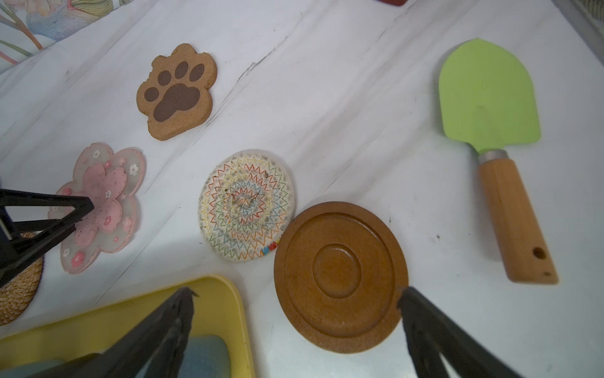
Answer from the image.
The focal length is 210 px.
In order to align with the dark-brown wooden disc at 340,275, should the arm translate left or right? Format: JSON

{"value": "right"}

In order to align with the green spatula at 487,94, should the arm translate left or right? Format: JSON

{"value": "right"}

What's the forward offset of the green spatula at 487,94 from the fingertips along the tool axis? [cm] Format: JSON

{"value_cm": 13.1}

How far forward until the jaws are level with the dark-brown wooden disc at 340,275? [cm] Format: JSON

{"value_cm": 6.5}

